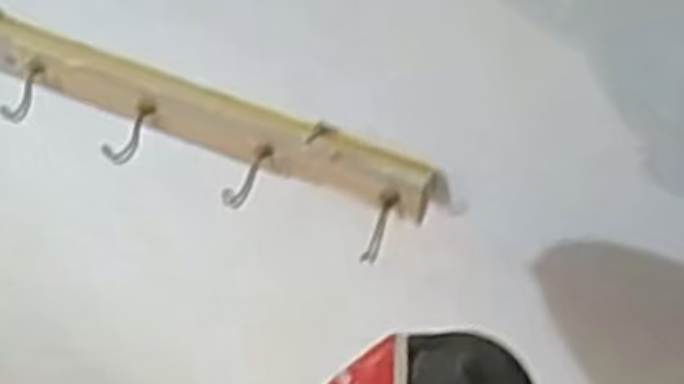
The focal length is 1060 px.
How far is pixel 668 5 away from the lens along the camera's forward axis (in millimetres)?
452

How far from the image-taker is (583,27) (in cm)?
48.4

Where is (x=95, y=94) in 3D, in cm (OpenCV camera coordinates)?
(-17.3, -6.9, 74.0)

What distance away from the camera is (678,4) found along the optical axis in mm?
447

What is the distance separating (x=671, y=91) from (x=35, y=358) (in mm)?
2329

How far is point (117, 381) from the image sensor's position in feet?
8.504

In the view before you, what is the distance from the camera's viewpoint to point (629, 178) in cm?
57.7

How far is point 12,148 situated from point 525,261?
1.955 metres

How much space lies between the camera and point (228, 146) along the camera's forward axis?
0.720 m

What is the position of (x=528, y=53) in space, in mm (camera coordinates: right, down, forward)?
(94, -70, 526)

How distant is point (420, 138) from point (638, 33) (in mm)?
211

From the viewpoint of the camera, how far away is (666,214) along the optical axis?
0.591 meters

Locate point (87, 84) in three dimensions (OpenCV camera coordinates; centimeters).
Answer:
(-17.9, -7.6, 74.3)

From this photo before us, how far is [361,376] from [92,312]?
6.702 ft

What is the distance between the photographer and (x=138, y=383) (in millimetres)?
2591

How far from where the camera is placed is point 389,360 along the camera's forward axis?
57.7cm
